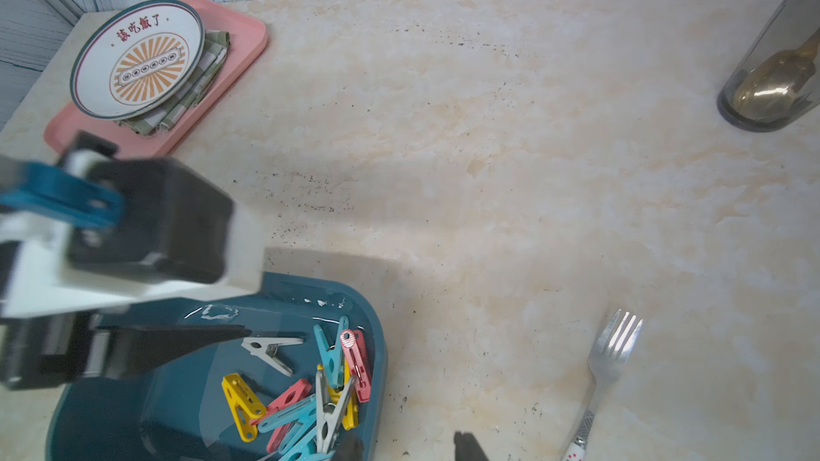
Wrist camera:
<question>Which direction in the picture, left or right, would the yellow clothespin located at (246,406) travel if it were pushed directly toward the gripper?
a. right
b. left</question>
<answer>a. right</answer>
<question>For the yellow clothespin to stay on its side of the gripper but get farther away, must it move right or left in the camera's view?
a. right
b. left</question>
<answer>b. left</answer>
